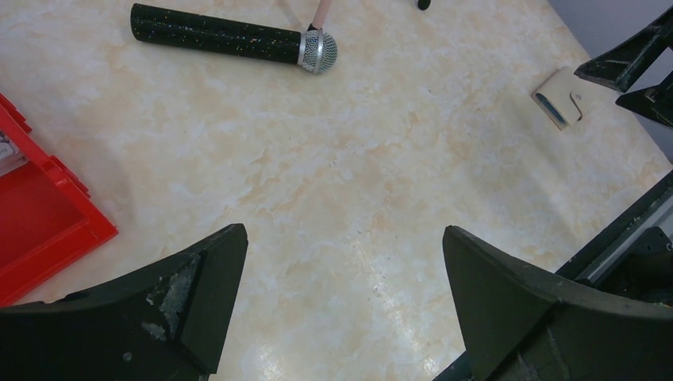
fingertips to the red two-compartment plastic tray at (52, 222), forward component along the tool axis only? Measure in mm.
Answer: 98 millimeters
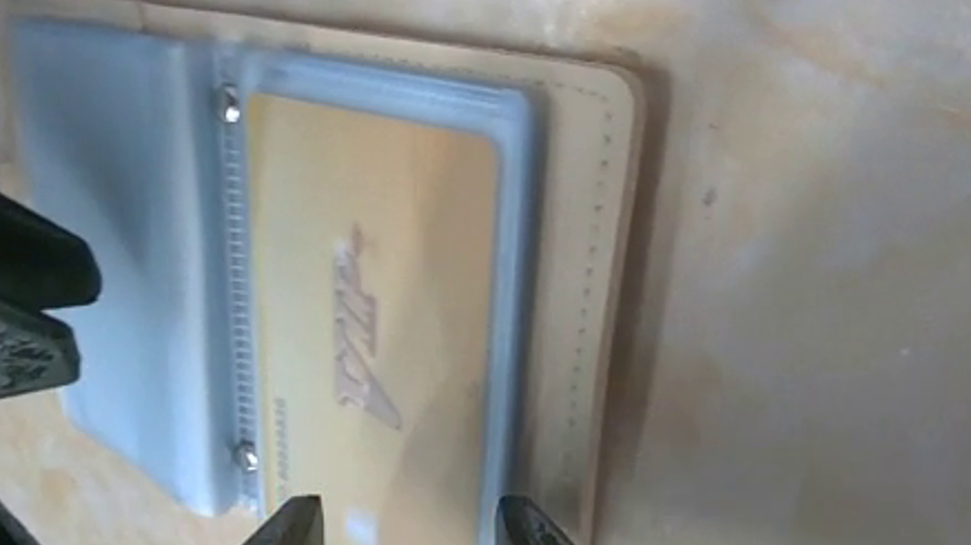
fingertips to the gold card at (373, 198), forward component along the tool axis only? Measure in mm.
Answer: 39 millimeters
